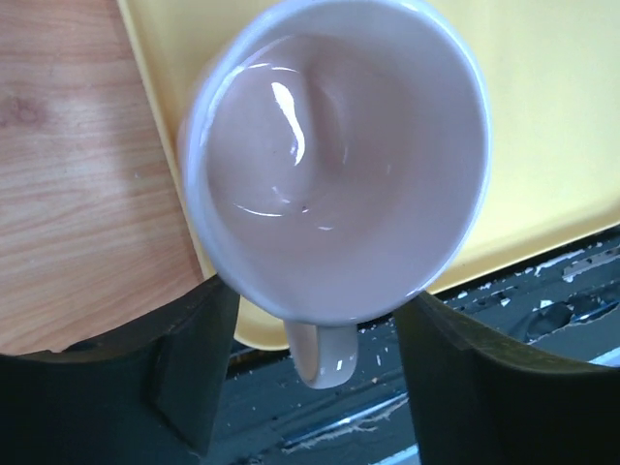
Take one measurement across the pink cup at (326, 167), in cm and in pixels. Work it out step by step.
True span ≈ 8.4 cm
Endpoints: (226, 282), (450, 27)
Span in pixels = sqrt((450 - 226)^2 + (282 - 27)^2) = 339 px
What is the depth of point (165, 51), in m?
0.15
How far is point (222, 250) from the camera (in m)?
0.09
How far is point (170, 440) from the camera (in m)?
0.09
